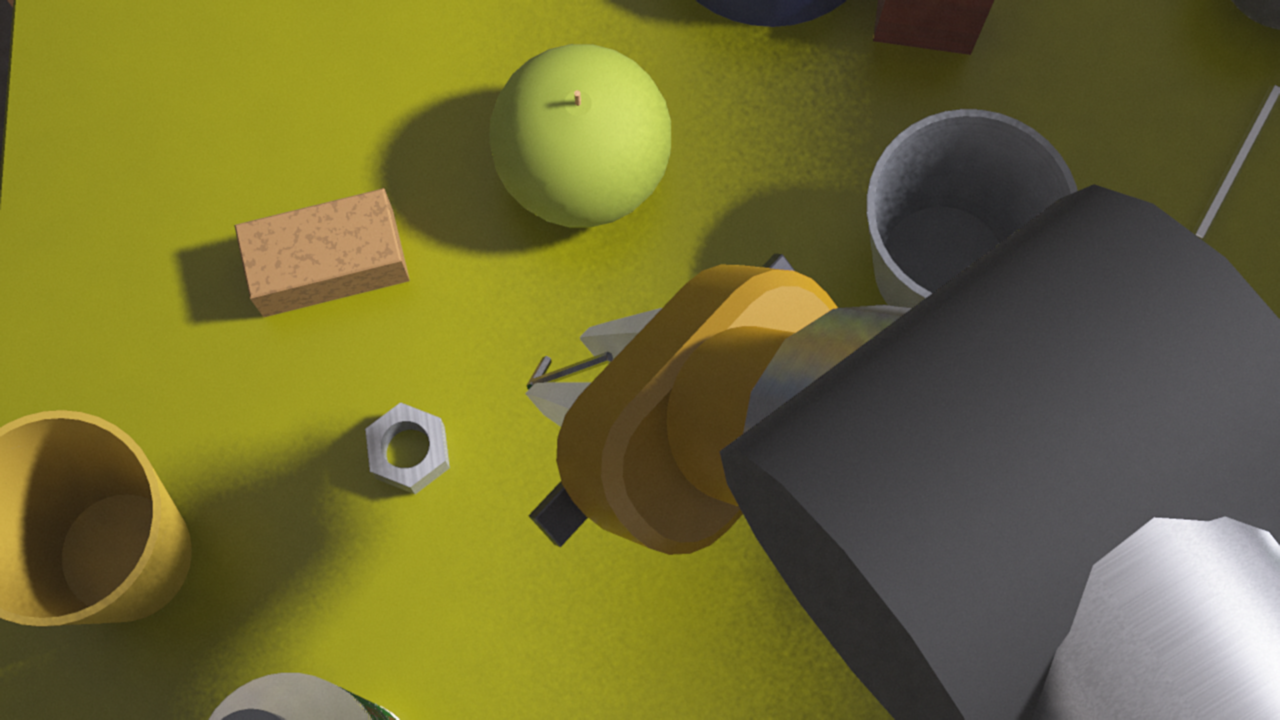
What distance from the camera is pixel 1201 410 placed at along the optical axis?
1.273 feet

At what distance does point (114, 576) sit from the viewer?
74.5 cm

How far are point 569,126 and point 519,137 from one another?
2.3 centimetres

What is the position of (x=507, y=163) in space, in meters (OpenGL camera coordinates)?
(-0.056, 0.083, -0.742)

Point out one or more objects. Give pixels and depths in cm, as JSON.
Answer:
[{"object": "cup", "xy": [955, 197], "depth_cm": 78.0}]

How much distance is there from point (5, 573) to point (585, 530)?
235mm

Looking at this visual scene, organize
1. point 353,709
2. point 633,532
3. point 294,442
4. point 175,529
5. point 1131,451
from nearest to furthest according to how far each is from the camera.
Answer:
point 1131,451, point 633,532, point 353,709, point 175,529, point 294,442

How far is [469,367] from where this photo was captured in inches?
30.45

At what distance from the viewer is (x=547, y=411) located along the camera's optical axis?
64.6 centimetres

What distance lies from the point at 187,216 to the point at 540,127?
0.177m

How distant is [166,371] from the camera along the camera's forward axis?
0.773 meters

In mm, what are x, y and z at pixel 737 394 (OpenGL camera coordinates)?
(28, -10, -505)

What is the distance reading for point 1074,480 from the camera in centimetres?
38.4

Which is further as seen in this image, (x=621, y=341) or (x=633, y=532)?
(x=621, y=341)

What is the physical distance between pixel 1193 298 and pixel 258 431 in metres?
0.474

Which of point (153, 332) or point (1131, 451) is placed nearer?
point (1131, 451)

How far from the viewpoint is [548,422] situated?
76.7 centimetres

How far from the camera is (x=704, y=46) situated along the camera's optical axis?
81.3 centimetres
